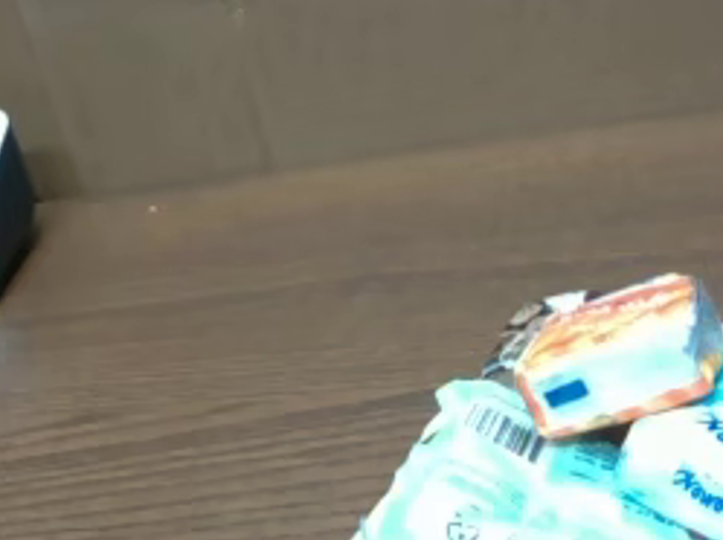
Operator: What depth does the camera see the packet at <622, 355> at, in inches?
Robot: Approximately 10.1 inches
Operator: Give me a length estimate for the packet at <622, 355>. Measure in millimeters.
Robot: Approximately 57 millimeters
